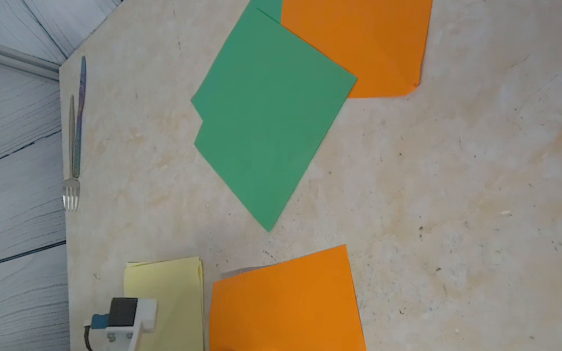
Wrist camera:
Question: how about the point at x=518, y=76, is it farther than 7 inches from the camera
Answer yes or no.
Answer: yes

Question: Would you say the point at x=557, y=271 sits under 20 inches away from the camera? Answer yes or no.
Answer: yes

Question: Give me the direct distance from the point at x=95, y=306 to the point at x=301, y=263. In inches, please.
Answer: 18.1 inches

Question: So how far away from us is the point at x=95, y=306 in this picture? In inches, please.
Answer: 27.2 inches

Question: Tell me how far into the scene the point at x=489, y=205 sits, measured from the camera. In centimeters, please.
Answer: 28.4 centimeters

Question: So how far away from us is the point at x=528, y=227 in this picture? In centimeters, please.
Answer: 26.3 centimeters

